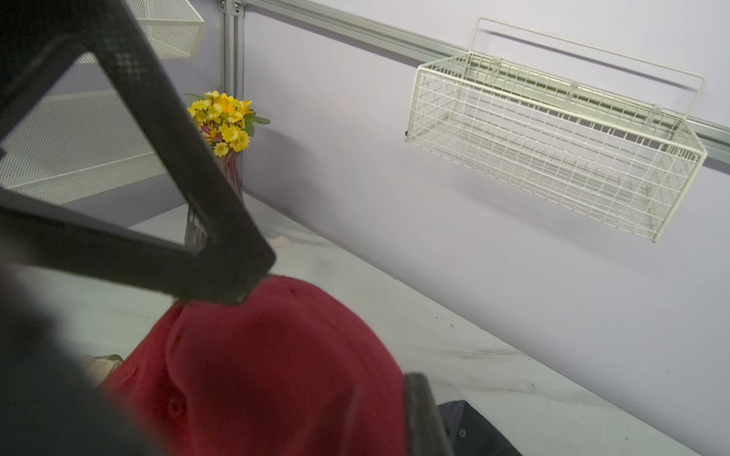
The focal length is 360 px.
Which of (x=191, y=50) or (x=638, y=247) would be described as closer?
(x=638, y=247)

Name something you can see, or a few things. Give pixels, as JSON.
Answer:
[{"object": "red cloth", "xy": [280, 376]}]

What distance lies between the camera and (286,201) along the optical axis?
2.727 ft

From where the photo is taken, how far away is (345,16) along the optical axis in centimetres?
55.8

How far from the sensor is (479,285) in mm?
622

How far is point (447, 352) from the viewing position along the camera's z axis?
57.8 cm

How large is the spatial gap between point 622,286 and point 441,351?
0.28 metres

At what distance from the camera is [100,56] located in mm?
74

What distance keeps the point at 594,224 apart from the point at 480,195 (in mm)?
164

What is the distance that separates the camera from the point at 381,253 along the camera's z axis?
0.72 metres

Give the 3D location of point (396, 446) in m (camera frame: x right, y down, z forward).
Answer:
(0.006, 0.038, 0.072)

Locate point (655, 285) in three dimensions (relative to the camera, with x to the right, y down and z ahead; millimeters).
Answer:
(392, 71, 462)

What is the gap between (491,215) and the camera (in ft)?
1.84

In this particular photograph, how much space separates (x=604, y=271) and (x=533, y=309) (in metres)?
0.13

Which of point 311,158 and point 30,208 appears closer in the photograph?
point 30,208

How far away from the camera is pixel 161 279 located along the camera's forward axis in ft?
0.28

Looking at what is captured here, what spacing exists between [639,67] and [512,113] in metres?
0.15

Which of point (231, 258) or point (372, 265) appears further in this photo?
point (372, 265)
